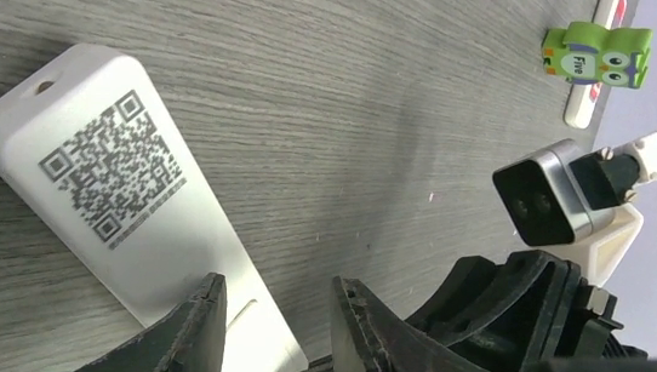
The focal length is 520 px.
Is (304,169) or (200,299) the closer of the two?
(200,299)

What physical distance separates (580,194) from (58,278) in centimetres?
19.9

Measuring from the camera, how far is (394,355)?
0.278 ft

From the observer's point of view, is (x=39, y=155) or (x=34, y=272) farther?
(x=34, y=272)

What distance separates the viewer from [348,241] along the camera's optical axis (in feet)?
0.826

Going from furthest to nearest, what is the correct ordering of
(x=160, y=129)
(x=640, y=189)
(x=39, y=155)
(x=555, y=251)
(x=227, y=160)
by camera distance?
(x=640, y=189)
(x=555, y=251)
(x=227, y=160)
(x=160, y=129)
(x=39, y=155)

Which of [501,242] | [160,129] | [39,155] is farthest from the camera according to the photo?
[501,242]

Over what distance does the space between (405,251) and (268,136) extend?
0.150 metres

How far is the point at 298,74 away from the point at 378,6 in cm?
5.6

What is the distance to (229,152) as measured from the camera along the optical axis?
17.2 centimetres

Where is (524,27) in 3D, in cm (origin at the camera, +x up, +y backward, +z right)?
(10.8, -37.6, 13.4)

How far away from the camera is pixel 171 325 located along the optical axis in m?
0.099

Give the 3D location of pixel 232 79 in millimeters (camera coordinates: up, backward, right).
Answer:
(33, -165, -30)

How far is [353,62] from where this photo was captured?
0.712 feet

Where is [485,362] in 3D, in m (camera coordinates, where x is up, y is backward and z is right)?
(-0.065, -0.192, 0.057)

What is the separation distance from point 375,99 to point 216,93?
0.314ft

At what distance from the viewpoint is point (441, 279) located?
1.227 ft

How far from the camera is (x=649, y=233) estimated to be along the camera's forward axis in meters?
0.737

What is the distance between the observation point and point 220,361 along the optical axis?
0.120m

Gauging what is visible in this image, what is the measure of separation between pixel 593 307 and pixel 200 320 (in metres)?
0.146

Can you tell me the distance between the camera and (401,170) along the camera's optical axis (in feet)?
0.911

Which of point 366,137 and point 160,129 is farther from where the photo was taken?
point 366,137

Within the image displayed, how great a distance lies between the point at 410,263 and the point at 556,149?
12.1cm
